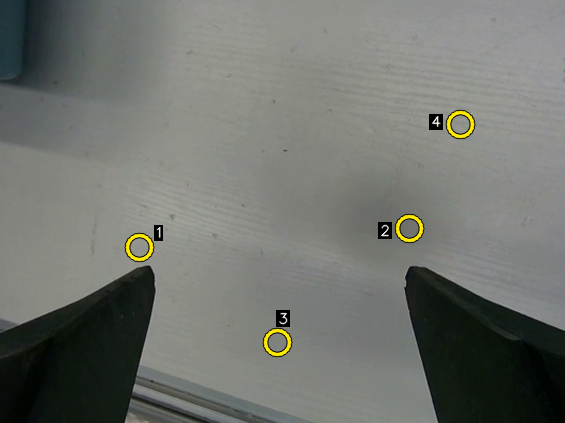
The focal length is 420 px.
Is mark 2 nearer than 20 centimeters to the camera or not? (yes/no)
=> no
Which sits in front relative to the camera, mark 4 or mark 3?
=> Mark 4, I think.
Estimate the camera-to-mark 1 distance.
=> About 28.5 centimeters from the camera.
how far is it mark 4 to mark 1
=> It's about 21.5 centimeters.
